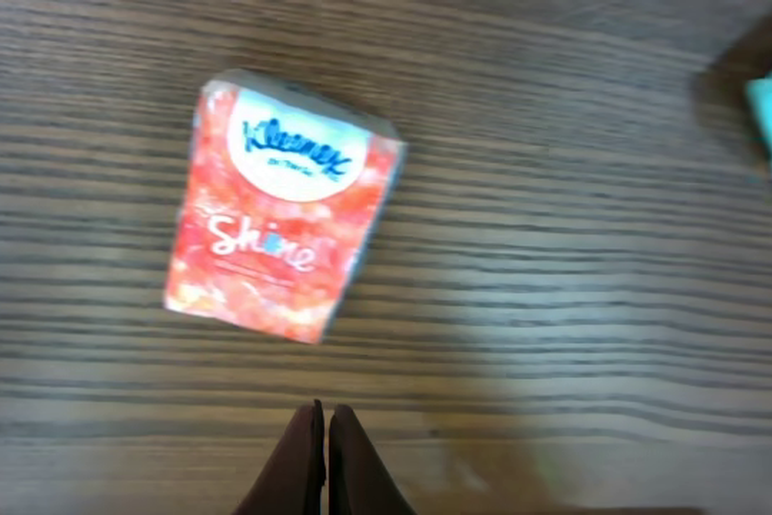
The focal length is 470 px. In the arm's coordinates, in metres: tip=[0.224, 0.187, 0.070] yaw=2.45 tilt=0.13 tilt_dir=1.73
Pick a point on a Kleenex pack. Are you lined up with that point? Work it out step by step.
Kleenex pack: at (282, 215)
Spot straight below the gripper: (308, 280)
Offset right in the image ≈ -0.008 m
Offset up in the image ≈ 0.022 m
Image right, in the arm's axes = (cos(yaw), sin(yaw)) = (cos(2.45), sin(2.45)) = (-0.770, 0.638)
Image up, in the arm's axes = (-sin(yaw), cos(yaw)) = (-0.638, -0.770)
Move = offset right · image right + offset up · image up = -0.008 · (-0.770, 0.638) + 0.022 · (-0.638, -0.770) = (-0.008, -0.022) m
Goal = tip + move = (0.224, 0.187) + (-0.008, -0.022) = (0.216, 0.165) m
Distance to move = √((-0.008)² + (-0.022)²) = 0.023 m
Lined up (within 0.02 m)? 0.023 ≥ 0.02, so no
